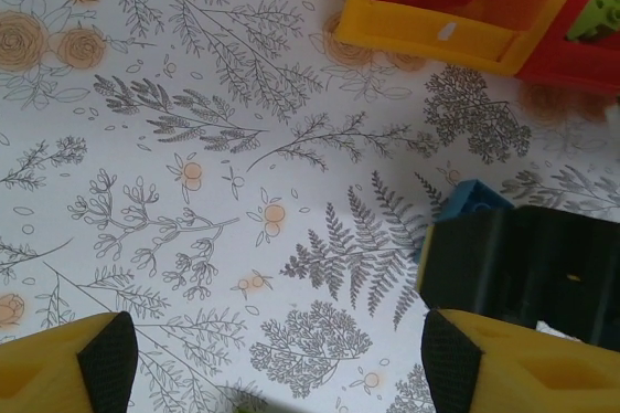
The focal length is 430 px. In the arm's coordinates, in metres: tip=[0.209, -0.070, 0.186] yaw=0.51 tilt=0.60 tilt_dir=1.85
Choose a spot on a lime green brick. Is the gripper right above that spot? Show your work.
Lime green brick: pixel (599, 16)
Where the gripper would land: (233, 266)
Offset right in the image ≈ 0.237 m
Offset up in the image ≈ 0.157 m
Image right, in the arm's axes = (cos(yaw), sin(yaw)) = (cos(0.51), sin(0.51)) = (0.873, 0.488)
Image up, in the arm's axes = (-sin(yaw), cos(yaw)) = (-0.488, 0.873)
Move = offset right · image right + offset up · image up = 0.237 · (0.873, 0.488) + 0.157 · (-0.488, 0.873) = (0.130, 0.253) m
New position = tip + move = (0.209, -0.070) + (0.130, 0.253) = (0.339, 0.183) m
Distance to move = √(0.130² + 0.253²) = 0.284 m
Lined up (within 0.02 m)? 0.284 ≥ 0.02, so no
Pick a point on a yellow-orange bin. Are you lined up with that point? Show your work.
Yellow-orange bin: pixel (491, 35)
Where the gripper would land: (233, 266)
Offset right in the image ≈ 0.153 m
Offset up in the image ≈ 0.137 m
Image right, in the arm's axes = (cos(yaw), sin(yaw)) = (cos(0.51), sin(0.51)) = (0.873, 0.488)
Image up, in the arm's axes = (-sin(yaw), cos(yaw)) = (-0.488, 0.873)
Move = offset right · image right + offset up · image up = 0.153 · (0.873, 0.488) + 0.137 · (-0.488, 0.873) = (0.067, 0.194) m
New position = tip + move = (0.209, -0.070) + (0.067, 0.194) = (0.276, 0.124) m
Distance to move = √(0.067² + 0.194²) = 0.205 m
Lined up (within 0.02 m)? 0.205 ≥ 0.02, so no
